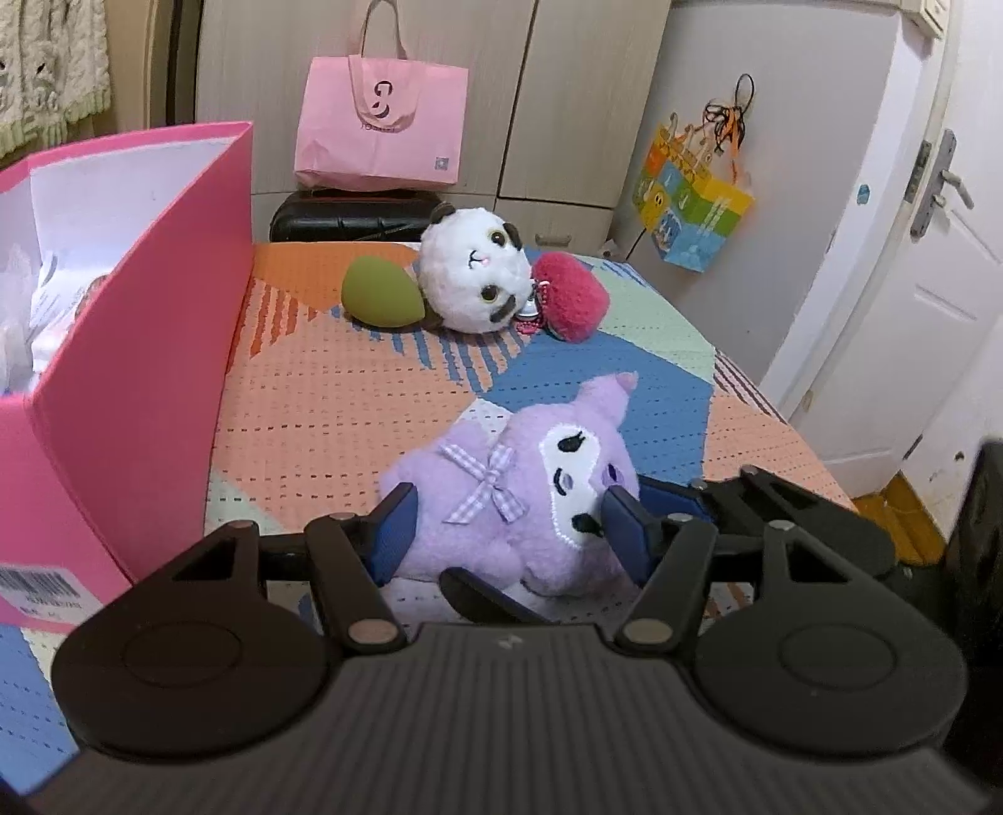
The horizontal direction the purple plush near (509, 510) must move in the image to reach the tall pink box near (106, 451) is left.
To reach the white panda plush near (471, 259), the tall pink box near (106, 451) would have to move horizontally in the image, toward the right.
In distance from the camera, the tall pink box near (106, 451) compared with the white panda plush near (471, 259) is closer.
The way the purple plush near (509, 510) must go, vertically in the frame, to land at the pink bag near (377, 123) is up.
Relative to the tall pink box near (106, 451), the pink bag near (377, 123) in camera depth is farther.
